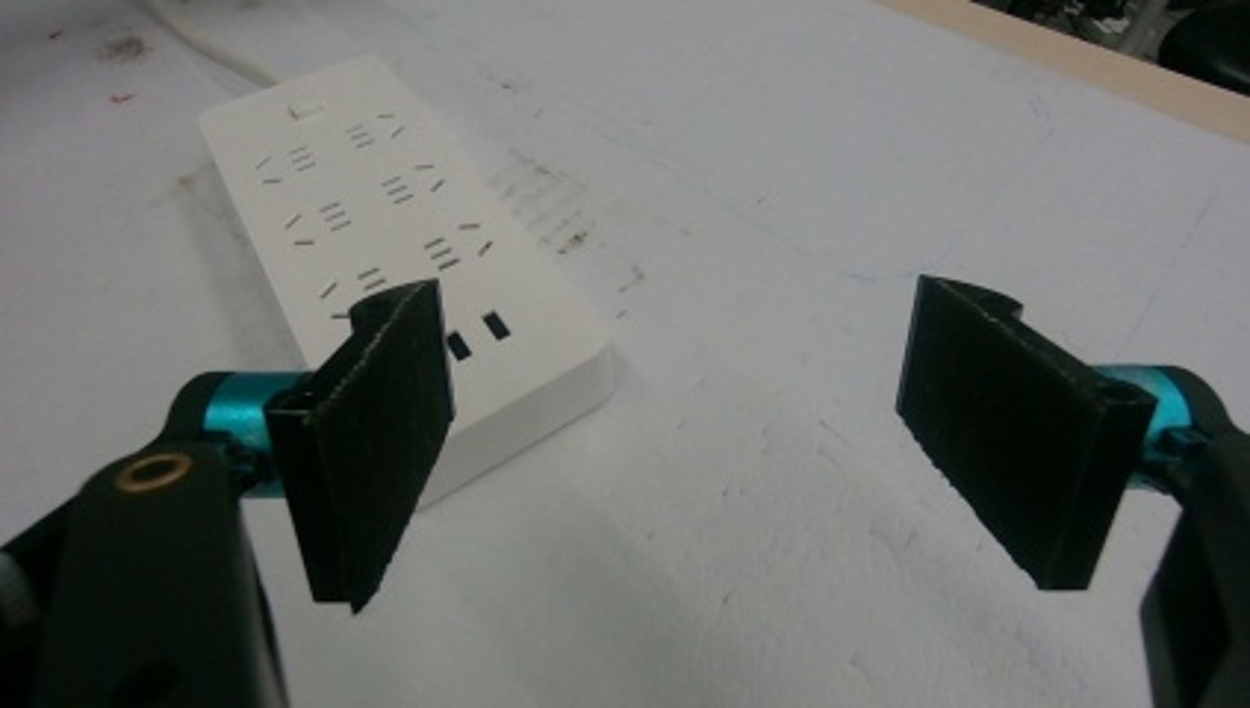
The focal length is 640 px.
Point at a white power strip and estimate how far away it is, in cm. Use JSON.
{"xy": [369, 213], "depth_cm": 24.3}
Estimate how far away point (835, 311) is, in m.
0.25
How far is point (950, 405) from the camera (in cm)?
9.8
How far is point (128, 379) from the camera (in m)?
0.24
